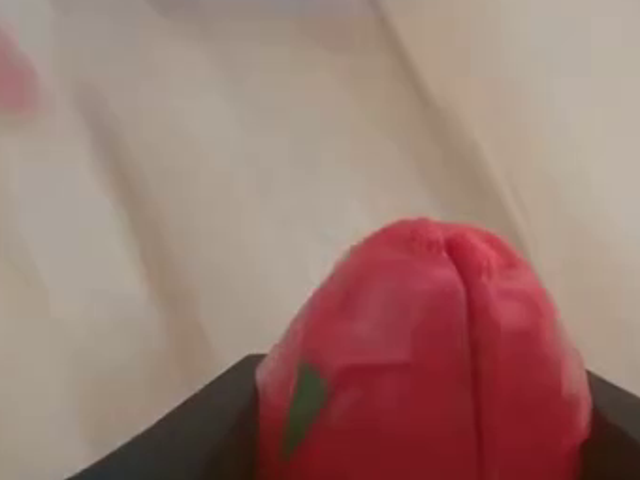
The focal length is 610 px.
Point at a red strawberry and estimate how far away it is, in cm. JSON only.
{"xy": [428, 407], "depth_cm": 7.6}
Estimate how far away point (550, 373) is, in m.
0.078
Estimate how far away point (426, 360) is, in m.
0.075
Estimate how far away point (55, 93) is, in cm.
26.3
